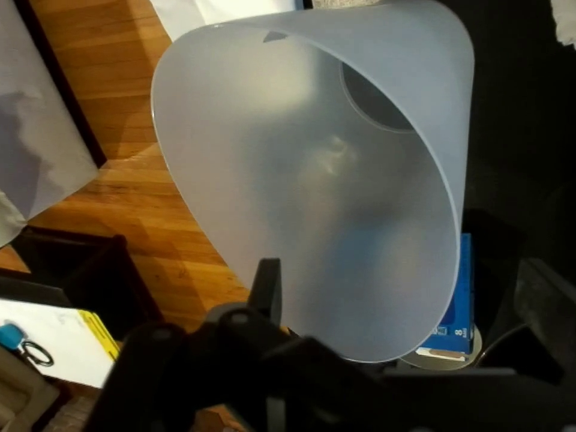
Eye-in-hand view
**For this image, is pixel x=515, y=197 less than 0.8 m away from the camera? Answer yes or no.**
yes

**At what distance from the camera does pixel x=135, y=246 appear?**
about 2.52 m

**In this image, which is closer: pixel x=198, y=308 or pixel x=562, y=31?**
pixel x=562, y=31

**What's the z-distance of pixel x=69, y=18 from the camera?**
about 1.79 m

